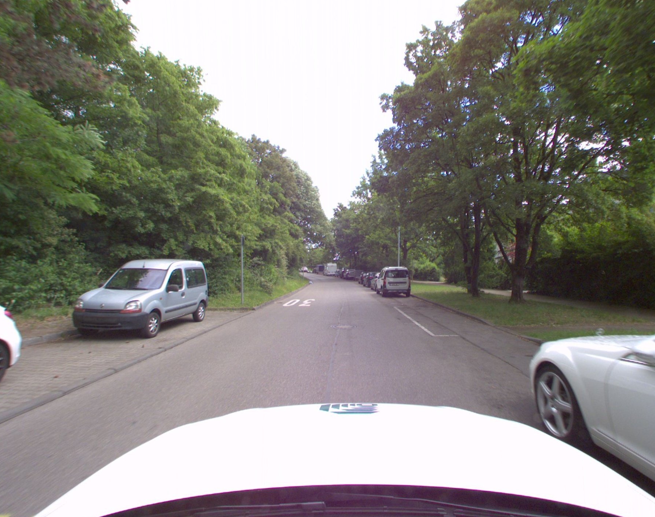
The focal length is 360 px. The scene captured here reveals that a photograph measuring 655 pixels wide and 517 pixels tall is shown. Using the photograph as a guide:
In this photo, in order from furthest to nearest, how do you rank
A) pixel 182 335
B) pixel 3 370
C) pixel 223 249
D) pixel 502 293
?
pixel 502 293 → pixel 223 249 → pixel 182 335 → pixel 3 370

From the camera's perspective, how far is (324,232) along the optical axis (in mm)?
48795

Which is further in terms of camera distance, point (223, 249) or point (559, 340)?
point (223, 249)

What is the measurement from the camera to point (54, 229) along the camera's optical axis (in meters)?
11.2

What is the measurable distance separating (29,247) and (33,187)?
157 centimetres

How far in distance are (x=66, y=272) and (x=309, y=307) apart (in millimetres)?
8301

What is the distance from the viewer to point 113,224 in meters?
13.2

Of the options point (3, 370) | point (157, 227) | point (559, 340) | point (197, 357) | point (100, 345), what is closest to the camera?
point (559, 340)

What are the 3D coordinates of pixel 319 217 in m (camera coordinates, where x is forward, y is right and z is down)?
(52.45, -1.11, -5.83)

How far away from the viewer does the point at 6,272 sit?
9.24 m

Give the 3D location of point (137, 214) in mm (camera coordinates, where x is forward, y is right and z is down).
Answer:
(12934, -6668, -1508)

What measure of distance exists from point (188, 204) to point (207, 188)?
5.08 feet

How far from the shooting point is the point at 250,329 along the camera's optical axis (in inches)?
377

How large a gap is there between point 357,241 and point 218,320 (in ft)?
140

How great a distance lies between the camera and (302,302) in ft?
59.1

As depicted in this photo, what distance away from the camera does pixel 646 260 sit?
12380 mm

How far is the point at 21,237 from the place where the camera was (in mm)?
9828

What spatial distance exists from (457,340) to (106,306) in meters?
7.53

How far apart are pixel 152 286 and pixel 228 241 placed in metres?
6.39

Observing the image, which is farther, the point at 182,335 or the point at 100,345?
the point at 182,335

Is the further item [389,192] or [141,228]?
[389,192]

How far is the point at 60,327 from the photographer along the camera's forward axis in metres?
8.59

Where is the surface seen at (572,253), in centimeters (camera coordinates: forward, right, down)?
(1677, 1195, -22)
